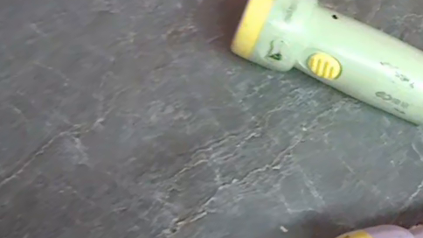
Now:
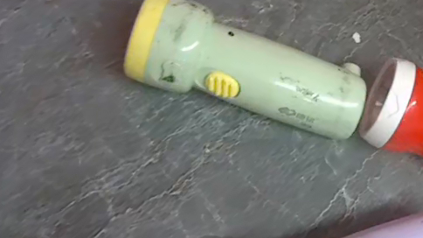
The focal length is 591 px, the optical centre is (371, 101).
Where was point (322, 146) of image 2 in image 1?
[409, 132]
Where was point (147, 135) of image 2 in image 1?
[249, 110]
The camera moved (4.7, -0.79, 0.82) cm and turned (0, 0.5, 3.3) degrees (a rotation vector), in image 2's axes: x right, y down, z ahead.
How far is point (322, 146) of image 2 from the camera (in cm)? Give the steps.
Same point in image 1: (409, 132)
Lens distortion: small
Without the rotation = (409, 132) rotated by (0, -0.5, -3.3) degrees = (406, 130)
Shift in x = 406 - 322 = 84 px
Pixels from centre = 406 - 371 = 35 px
Depth = (focal length * move right - pixels from centre * move ahead) / shift = (591 * 4.7 - 35 * 0.82) / 84 = (2777.7 - 28.7) / 84 = 2749 / 84 = 32.7 cm
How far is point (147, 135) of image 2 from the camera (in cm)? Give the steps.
Same point in image 1: (249, 110)
Lens distortion: small
Without the rotation = (249, 110) rotated by (0, -0.5, -3.3) degrees = (244, 117)
Shift in x = 244 - 147 = 97 px
Pixels from centre = 244 - 371 = -127 px
Depth = (focal length * move right - pixels from centre * move ahead) / shift = (591 * 4.7 - (-127) * 0.82) / 97 = (2777.7 - (-104.14)) / 97 = 2881.84 / 97 = 29.7 cm
